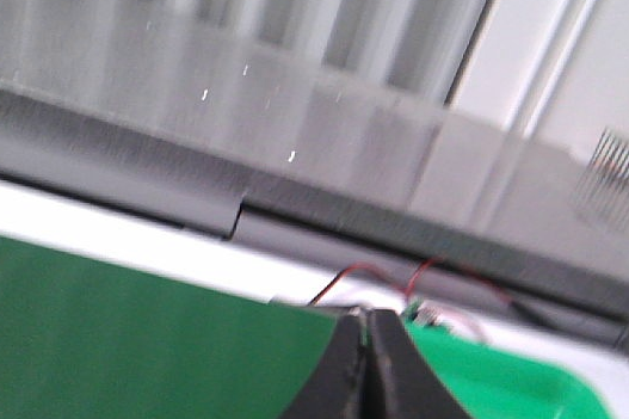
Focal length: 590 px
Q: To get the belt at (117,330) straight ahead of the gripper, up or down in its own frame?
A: Down.
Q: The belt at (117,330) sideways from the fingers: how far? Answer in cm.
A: 14.3 cm to the left.
